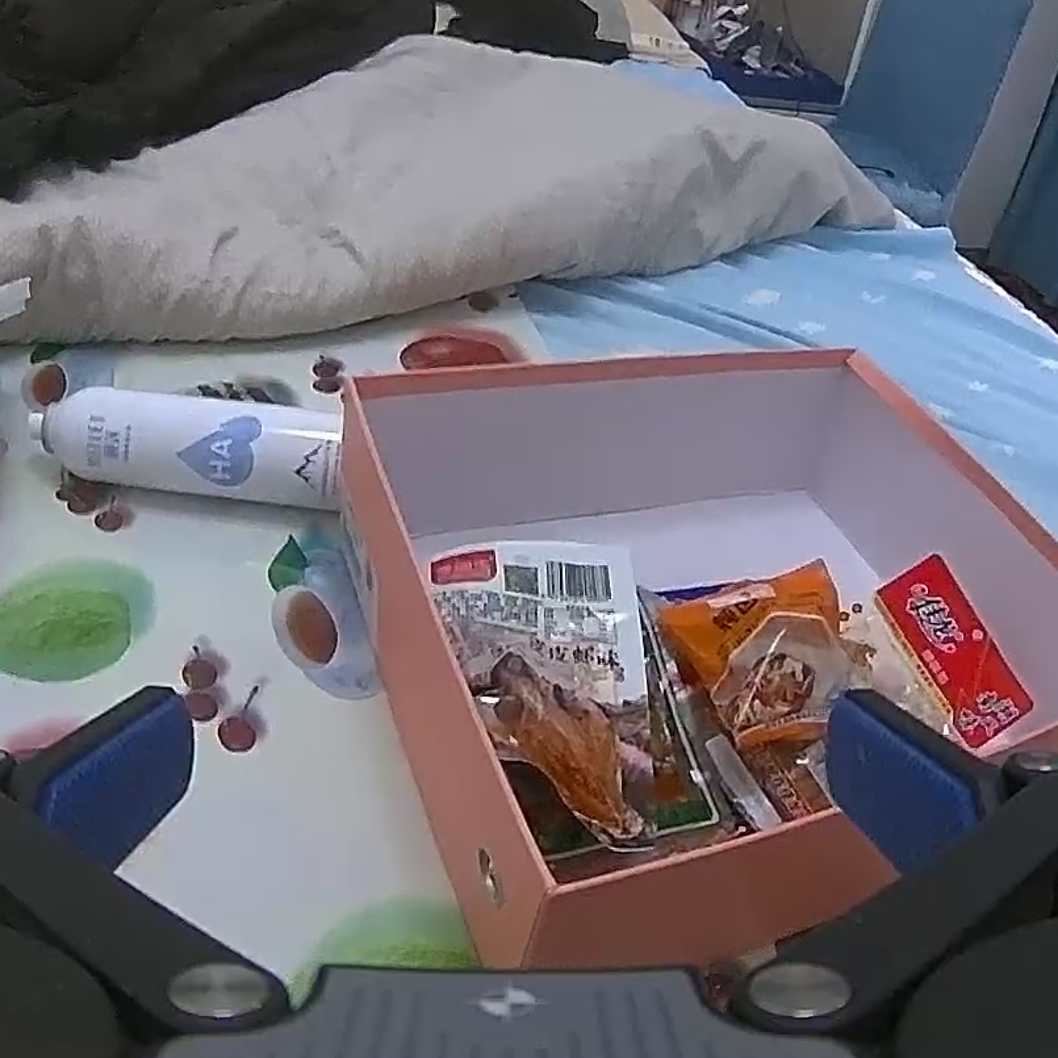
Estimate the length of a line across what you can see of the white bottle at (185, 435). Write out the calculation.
Physical span ≈ 5.7 cm
Opposite edges: (179, 492), (190, 396)
Span in pixels = √((190 − 179)² + (492 − 396)²) = 97 px
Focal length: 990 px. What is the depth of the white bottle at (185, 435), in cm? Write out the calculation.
Depth = focal length × physical span / span in pixels = 990 × 5.7 / 97 = 58.2 cm
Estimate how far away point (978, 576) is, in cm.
52.6
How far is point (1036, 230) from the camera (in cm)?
233.7
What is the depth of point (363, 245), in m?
0.73
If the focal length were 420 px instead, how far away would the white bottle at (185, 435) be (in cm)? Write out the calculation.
Depth = focal length × physical span / span in pixels = 420 × 5.7 / 97 = 24.7 cm
